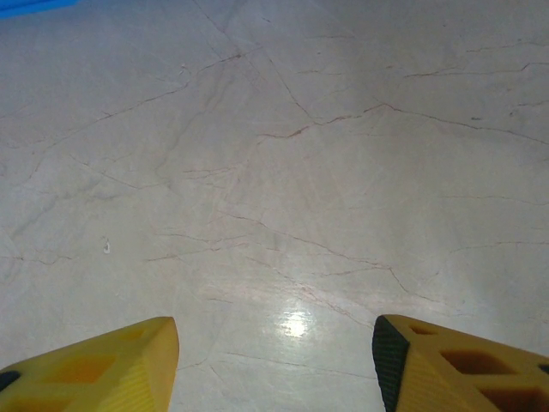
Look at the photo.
From the surface at (427,272) to the surface at (529,86) it is 9.9 centimetres.
In this image, the depth of the surface at (513,153) is roughly 15.6 centimetres.
For the surface at (87,109) versus the surface at (427,272), closer to the camera is the surface at (427,272).
The surface at (458,114) lies at roughly 16.0 centimetres from the camera.
